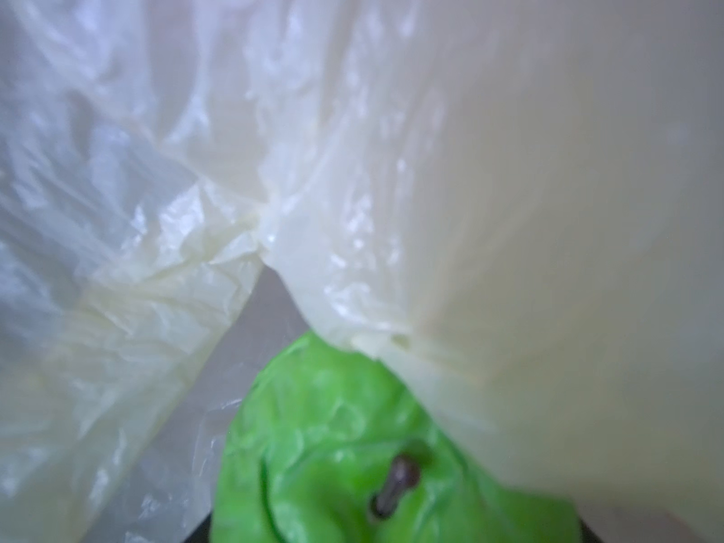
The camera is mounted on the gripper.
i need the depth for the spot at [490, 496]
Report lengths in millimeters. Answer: 61
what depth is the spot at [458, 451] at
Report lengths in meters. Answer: 0.056
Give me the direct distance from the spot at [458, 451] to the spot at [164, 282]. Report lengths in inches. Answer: 3.1
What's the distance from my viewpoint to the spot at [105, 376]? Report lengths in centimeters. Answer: 7.9
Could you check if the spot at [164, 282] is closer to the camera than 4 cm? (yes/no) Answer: no
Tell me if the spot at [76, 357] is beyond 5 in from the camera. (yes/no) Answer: no
